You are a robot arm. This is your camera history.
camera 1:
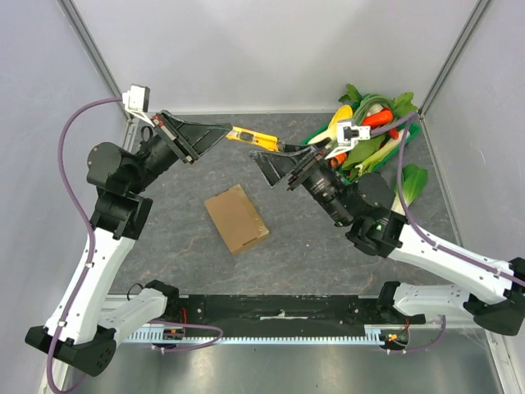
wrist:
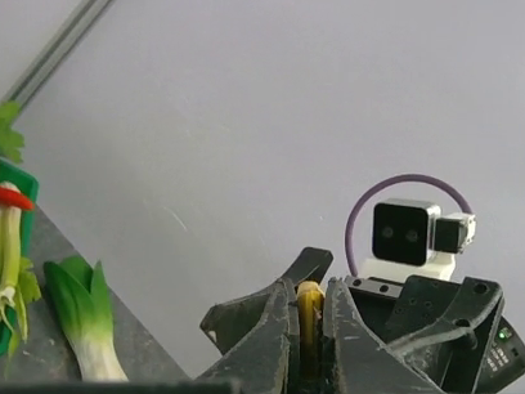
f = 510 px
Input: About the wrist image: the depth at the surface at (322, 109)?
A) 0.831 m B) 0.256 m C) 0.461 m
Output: A
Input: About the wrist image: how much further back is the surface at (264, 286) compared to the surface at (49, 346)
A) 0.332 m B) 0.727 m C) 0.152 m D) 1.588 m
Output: C
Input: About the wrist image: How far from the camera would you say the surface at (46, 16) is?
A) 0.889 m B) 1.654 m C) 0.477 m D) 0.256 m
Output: A
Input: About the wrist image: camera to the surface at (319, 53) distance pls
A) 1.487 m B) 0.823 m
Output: B
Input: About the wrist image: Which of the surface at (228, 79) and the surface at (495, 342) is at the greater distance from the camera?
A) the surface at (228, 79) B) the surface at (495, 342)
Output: A
